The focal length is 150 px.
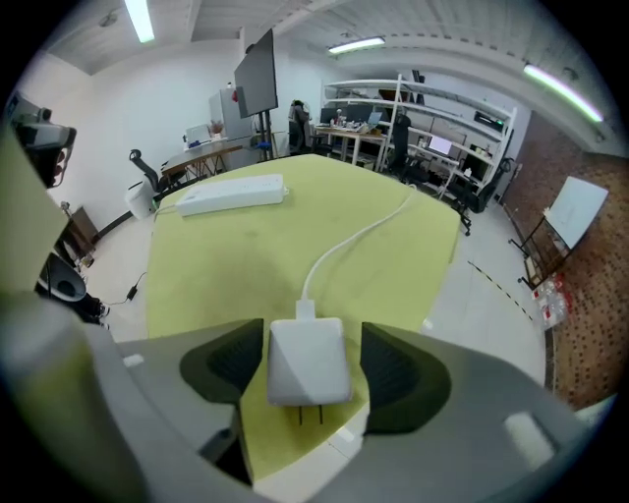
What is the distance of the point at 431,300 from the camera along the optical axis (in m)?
0.14

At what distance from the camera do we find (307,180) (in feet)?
1.16

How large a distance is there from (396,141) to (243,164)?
96.45 inches

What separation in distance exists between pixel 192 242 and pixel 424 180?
2247 millimetres

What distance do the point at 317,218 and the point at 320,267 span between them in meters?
0.10

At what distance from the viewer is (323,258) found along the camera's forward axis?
17.6 centimetres

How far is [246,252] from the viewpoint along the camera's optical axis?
181 mm

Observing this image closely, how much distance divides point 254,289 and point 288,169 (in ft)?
1.29

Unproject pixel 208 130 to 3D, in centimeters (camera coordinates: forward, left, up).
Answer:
(134.4, 134.8, 152.9)

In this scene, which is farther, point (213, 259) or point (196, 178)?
point (196, 178)

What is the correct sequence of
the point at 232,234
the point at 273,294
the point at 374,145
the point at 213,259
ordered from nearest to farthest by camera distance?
the point at 273,294 < the point at 213,259 < the point at 232,234 < the point at 374,145

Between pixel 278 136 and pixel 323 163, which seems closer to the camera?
pixel 323 163

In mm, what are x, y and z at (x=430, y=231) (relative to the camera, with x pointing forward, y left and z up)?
(226, -211, 33)

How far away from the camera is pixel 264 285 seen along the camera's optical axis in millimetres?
152

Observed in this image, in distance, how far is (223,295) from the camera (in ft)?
0.46

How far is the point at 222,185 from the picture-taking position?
26.0cm

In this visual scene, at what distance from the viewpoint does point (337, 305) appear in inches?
5.56

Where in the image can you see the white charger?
(307, 355)
